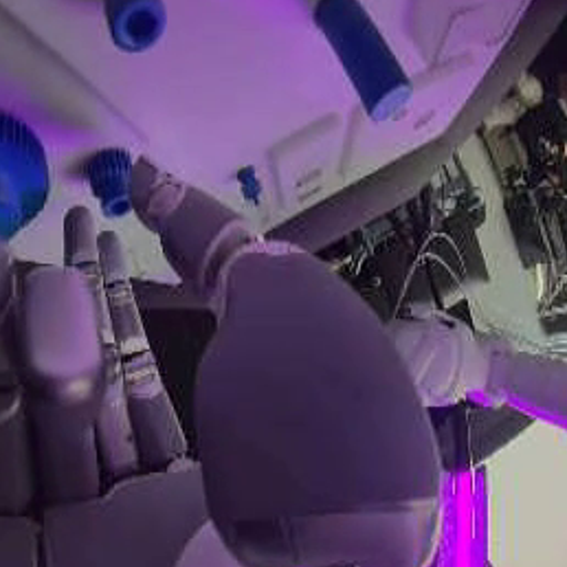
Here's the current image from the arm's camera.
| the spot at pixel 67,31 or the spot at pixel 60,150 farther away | The spot at pixel 60,150 |
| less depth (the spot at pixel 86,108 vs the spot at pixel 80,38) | The spot at pixel 80,38 |
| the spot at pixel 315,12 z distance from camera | 9.6 cm |
